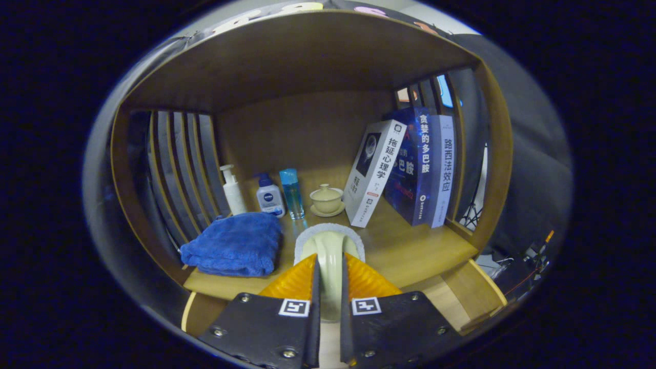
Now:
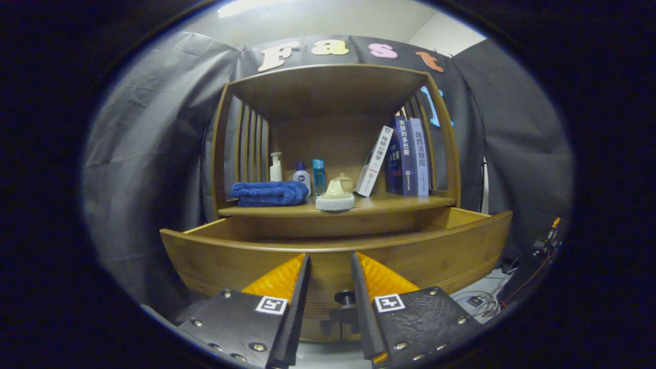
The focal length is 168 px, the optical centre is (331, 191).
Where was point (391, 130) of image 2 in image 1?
[404, 128]
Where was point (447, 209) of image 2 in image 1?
[466, 263]
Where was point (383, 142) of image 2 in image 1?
[390, 149]
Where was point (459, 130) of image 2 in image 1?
[470, 112]
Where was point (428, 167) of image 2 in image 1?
[451, 189]
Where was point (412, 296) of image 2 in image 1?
on the gripper
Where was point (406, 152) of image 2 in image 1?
[425, 169]
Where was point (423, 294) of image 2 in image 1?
on the gripper
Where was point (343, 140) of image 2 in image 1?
[321, 129]
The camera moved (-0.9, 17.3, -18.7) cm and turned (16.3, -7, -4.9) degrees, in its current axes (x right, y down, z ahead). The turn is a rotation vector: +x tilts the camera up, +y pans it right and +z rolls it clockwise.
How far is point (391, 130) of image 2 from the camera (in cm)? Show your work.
In image 1: (404, 128)
Lens distortion: too large to triangulate
Estimated depth: about 46.9 cm
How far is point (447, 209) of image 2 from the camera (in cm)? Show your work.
In image 1: (466, 263)
Lens distortion: too large to triangulate
Estimated depth: about 31.4 cm
